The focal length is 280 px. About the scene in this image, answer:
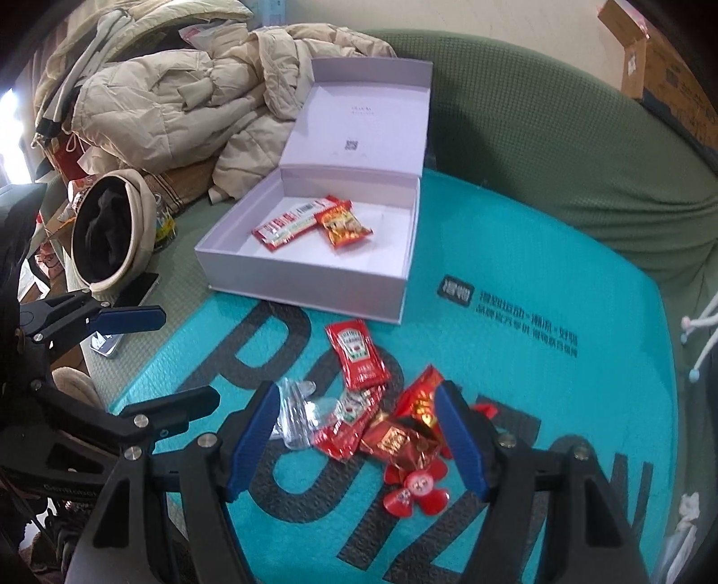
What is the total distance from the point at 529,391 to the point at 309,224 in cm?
32.9

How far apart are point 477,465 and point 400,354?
185mm

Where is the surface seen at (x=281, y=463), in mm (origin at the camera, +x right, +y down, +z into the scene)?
(-59, 120, 187)

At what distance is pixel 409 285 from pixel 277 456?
0.718ft

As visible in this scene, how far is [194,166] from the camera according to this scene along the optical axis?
0.433m

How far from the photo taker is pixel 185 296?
0.984ft

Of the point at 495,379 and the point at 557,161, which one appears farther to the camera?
the point at 557,161

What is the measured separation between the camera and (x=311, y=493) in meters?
0.173

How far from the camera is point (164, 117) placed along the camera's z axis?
31.6cm

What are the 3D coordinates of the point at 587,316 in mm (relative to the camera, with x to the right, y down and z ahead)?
(304, 10, 270)

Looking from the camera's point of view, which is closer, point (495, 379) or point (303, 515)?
point (303, 515)

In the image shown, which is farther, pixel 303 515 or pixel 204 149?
pixel 204 149

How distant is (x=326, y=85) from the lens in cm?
40.1

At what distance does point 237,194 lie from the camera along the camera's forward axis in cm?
43.4

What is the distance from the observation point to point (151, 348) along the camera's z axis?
0.250 meters

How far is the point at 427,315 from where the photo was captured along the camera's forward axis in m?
0.276

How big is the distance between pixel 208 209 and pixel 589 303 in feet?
2.117
